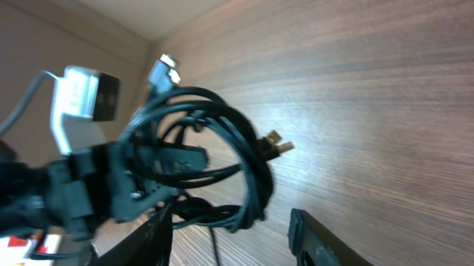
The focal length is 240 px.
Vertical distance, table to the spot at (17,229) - 270 millimeters
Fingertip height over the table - 221 millimeters
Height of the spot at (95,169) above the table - 243 millimeters
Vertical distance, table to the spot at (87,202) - 242 millimeters
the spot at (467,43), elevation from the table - 0 millimeters
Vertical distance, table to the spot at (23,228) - 267 millimeters
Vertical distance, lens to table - 292 millimeters
